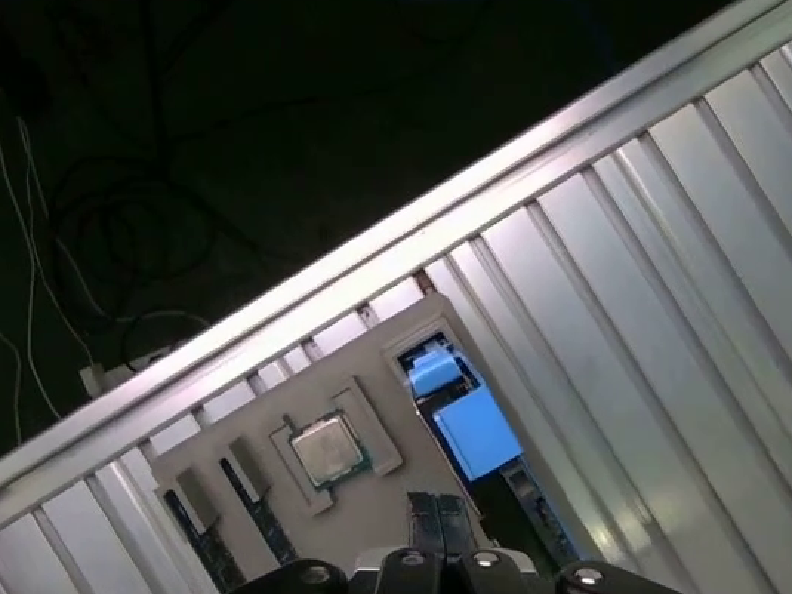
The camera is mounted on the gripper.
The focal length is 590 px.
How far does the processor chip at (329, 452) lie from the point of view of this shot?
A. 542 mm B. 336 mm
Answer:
B. 336 mm
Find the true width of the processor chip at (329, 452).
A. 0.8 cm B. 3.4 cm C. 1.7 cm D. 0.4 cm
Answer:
B. 3.4 cm
